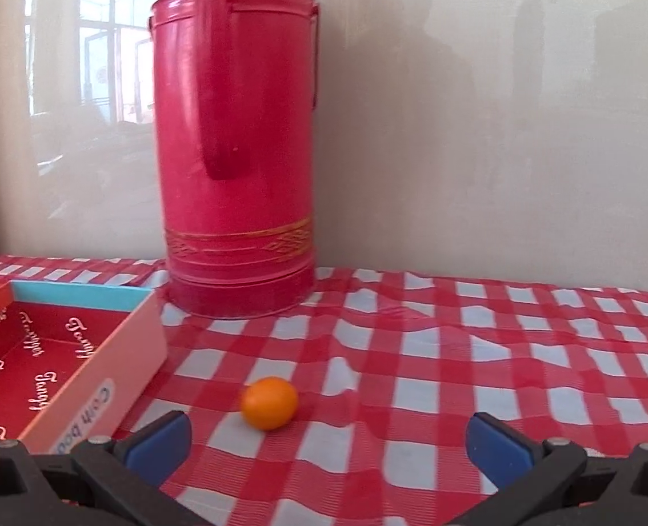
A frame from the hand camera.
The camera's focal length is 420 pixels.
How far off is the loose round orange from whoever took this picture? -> roughly 9.2 inches
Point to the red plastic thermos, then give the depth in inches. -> (x=238, y=156), 12.6 inches
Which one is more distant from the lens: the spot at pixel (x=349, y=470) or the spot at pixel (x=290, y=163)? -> the spot at pixel (x=290, y=163)
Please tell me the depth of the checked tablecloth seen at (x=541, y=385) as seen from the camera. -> roughly 10.7 inches
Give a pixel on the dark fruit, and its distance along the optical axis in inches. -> I can't find the dark fruit in this picture.
